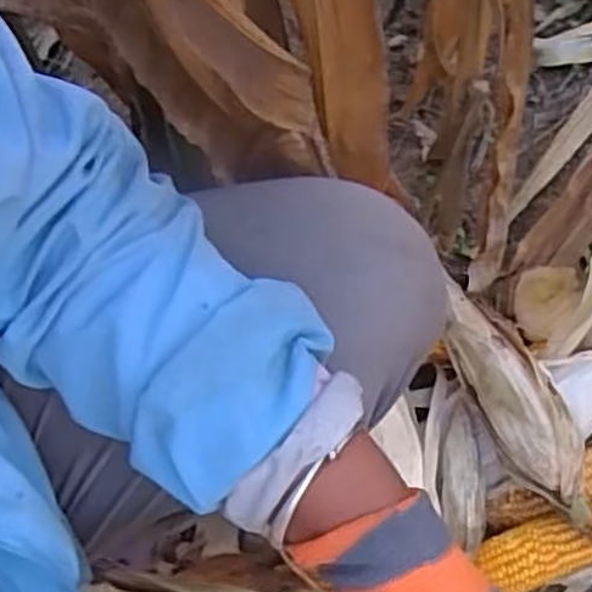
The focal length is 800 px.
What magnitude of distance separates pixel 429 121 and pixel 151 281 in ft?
2.29

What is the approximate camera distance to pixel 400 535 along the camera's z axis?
31.0 centimetres

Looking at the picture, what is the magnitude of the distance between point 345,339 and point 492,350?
0.34 m

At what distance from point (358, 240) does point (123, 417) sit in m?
0.13

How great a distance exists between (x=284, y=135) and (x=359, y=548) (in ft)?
0.75

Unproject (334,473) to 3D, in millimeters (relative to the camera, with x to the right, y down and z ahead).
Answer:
(17, 72, 327)

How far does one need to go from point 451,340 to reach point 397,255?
34.1 centimetres

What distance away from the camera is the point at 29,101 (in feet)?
1.07

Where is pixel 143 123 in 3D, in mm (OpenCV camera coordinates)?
(-76, -89, 431)

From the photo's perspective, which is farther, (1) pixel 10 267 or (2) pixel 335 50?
(2) pixel 335 50

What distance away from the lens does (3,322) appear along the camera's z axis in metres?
0.35

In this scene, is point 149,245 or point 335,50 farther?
point 335,50

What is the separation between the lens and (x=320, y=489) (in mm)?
326

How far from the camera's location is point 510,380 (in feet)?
2.25

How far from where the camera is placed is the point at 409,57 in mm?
1006

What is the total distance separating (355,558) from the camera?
1.039ft

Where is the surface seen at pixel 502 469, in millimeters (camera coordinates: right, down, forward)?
(187, 157, 706)

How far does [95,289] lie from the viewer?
34.2 centimetres

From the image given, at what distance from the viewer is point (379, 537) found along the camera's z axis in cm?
31.1

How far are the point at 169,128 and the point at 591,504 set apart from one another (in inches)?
18.94
